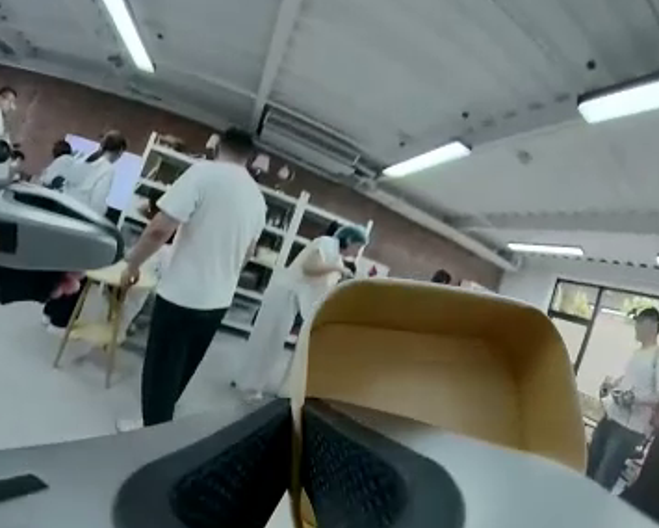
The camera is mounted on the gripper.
1. Is it the case that the point at (91, 86) is closer to the camera than the point at (182, 30)? (yes/no)
No
2. What's the z-distance of the point at (78, 108) from the camera, in meters? Number only.
3.11
3. Do you think the point at (203, 131) or the point at (427, 86) is closer to the camera?
point at (427, 86)
4. Along the viewing direction, how far away is the point at (526, 110), in meters? Number only.
1.96
5. Please give distance of the point at (203, 131) from the point at (78, 108). In meters, please. Number only.
2.16
